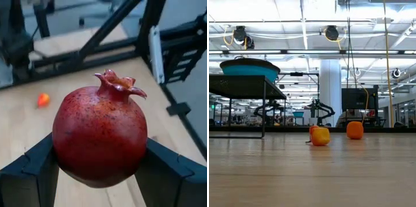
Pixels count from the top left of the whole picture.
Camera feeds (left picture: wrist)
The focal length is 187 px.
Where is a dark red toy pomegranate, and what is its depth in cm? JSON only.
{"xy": [99, 138], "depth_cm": 7.3}
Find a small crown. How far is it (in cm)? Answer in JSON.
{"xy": [118, 82], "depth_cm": 7.8}
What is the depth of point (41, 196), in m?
0.065
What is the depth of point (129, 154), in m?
0.074
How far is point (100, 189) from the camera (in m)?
0.387
